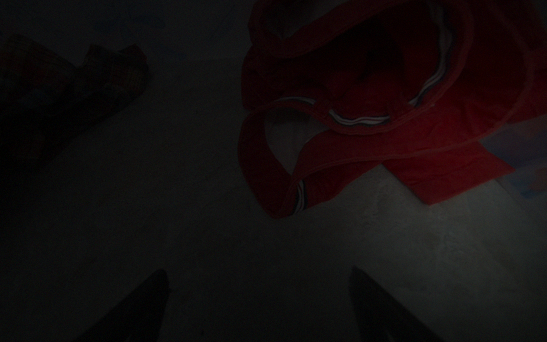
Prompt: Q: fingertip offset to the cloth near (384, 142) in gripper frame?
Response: To get to the cloth near (384, 142): 92 millimeters right, 43 millimeters up and 69 millimeters forward.

